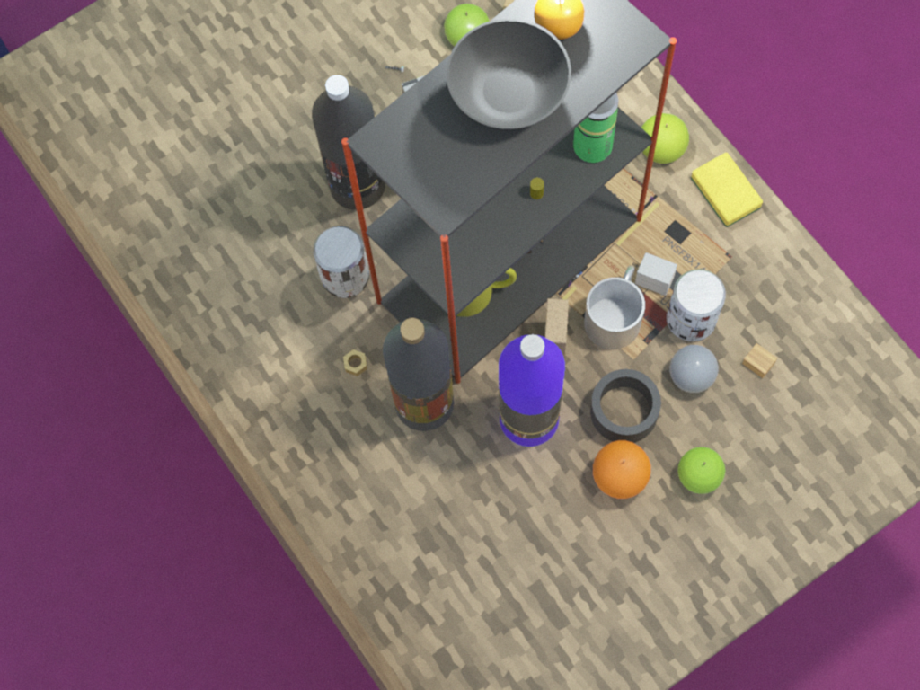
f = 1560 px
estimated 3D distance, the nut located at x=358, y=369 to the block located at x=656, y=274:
0.5 m.
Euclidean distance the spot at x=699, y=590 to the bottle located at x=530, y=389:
0.4 m.
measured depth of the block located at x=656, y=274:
2.3 m.
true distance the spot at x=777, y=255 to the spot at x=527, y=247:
0.5 m.
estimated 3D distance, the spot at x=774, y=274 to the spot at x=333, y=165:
0.7 m.
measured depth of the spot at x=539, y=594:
2.2 m.
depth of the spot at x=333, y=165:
2.3 m.
